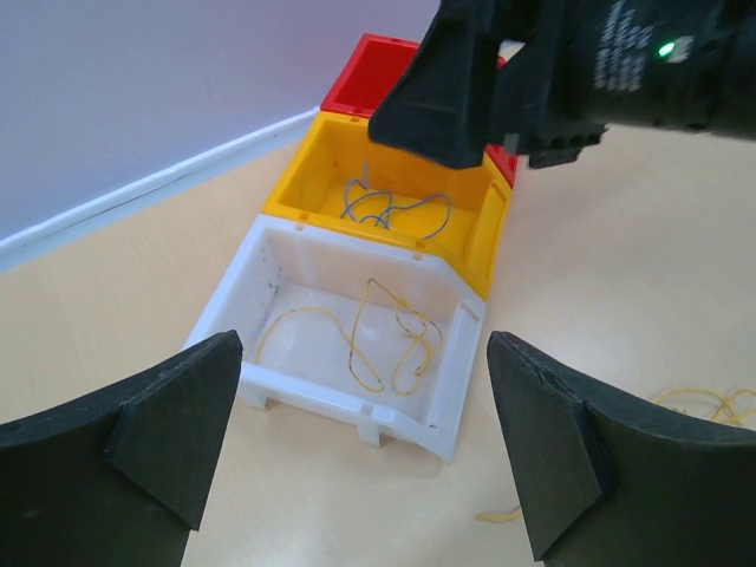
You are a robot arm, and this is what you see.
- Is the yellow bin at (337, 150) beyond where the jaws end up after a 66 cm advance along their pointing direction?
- no
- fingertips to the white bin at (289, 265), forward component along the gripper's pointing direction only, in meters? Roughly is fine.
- Roughly 0.17 m ahead of the tips.
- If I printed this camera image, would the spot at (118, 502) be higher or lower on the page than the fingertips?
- In the camera image, the spot at (118, 502) appears lower than the fingertips.
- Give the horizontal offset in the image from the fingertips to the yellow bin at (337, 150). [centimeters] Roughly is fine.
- It comes to 3 cm left.
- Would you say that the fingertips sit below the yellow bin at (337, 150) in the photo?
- Yes.
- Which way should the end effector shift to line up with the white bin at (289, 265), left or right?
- The white bin at (289, 265)? left.
